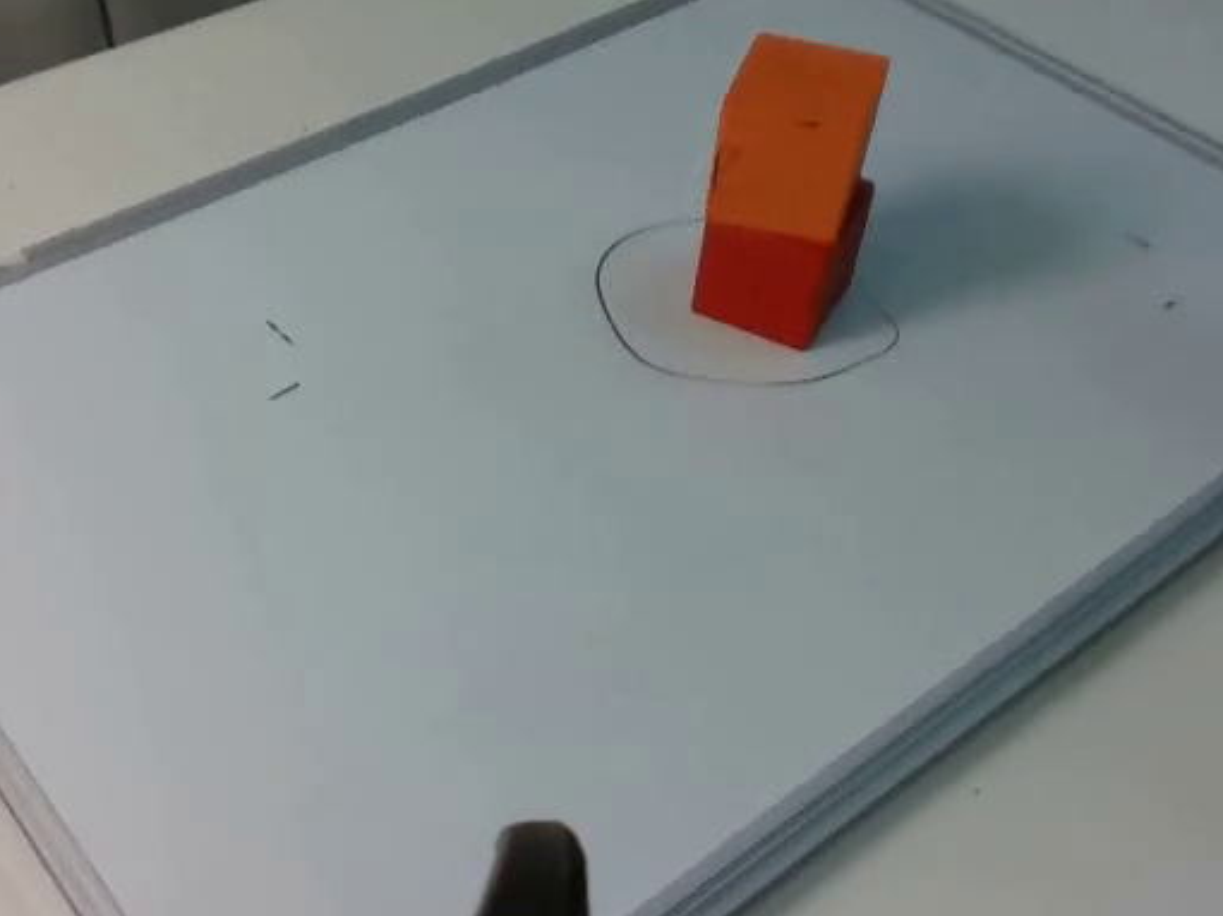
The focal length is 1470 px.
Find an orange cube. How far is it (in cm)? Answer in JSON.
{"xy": [802, 130], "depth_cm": 51.4}
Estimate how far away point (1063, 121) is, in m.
0.697
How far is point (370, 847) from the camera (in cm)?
43.3
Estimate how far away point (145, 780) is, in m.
0.448
